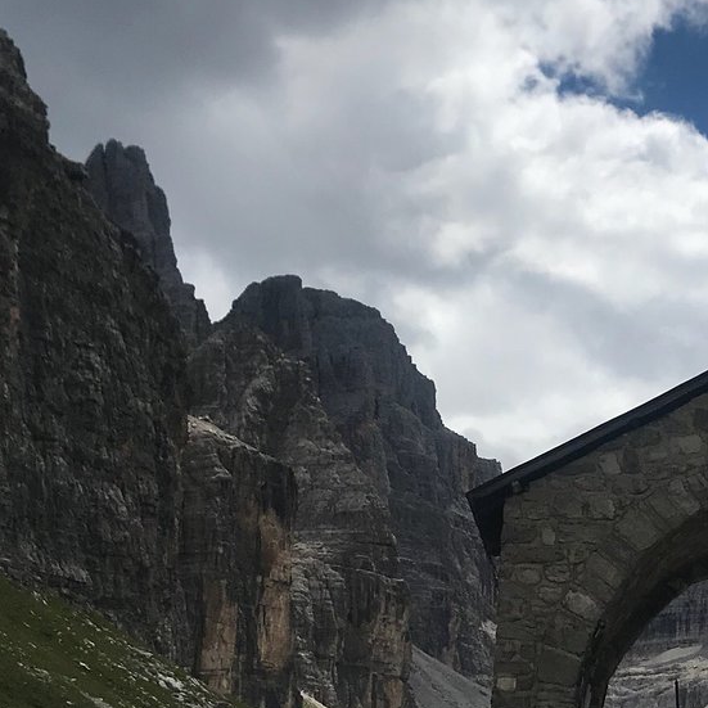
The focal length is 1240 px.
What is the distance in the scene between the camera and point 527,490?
2078 cm

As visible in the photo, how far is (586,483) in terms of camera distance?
2062cm

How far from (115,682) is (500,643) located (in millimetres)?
63647

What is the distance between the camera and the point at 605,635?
2226cm

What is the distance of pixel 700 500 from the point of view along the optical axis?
20.2 metres

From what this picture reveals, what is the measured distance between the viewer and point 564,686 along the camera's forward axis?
1932 centimetres

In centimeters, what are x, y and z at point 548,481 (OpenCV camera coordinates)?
(329, 217, 2069)

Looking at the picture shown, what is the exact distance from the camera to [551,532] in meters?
20.4

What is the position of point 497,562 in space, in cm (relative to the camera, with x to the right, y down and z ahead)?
(256, 371, 2172)

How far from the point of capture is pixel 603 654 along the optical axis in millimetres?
23495

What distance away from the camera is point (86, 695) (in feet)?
234

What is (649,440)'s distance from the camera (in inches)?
817

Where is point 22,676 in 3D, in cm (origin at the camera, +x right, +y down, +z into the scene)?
(-1761, 1737, 6760)
